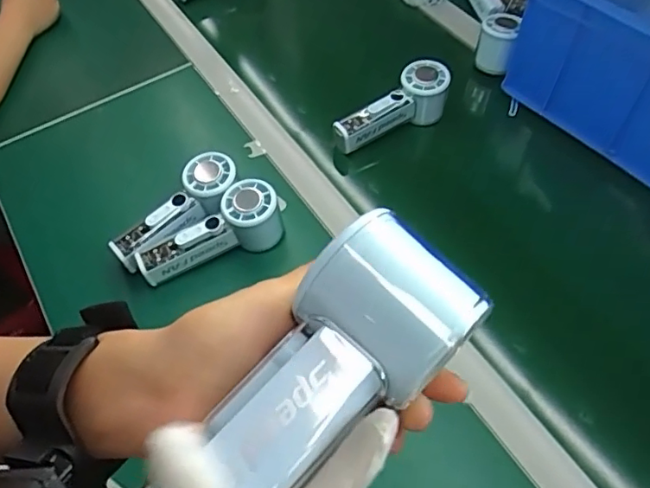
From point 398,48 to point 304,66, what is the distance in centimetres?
36.9

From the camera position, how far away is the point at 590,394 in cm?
71.2

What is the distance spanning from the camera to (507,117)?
71.4cm

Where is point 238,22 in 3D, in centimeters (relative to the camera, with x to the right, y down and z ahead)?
(-22.4, -56.8, 142.6)

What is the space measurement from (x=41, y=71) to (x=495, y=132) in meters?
0.633

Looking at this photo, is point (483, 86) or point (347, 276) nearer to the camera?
point (347, 276)

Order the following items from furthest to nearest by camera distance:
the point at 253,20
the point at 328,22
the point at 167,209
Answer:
the point at 253,20 → the point at 328,22 → the point at 167,209

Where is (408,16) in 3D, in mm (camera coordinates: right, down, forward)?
(137, -374, 924)

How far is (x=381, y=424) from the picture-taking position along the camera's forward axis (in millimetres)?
191

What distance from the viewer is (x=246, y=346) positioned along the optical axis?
214 mm

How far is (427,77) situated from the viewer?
0.672 m

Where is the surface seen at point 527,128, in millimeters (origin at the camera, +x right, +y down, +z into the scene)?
(257, -147, 716)

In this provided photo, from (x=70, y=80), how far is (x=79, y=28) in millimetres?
117

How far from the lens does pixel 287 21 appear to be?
4.211ft

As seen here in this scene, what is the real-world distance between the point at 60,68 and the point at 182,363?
727mm

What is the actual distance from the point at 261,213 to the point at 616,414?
501 millimetres

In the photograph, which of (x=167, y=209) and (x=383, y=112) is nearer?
(x=167, y=209)

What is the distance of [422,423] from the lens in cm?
21.4

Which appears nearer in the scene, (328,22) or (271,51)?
(328,22)

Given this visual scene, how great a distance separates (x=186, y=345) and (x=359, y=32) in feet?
3.341

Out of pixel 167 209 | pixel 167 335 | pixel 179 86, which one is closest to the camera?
pixel 167 335

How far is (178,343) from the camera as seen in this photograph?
8.15 inches

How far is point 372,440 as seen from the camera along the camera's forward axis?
0.617 ft
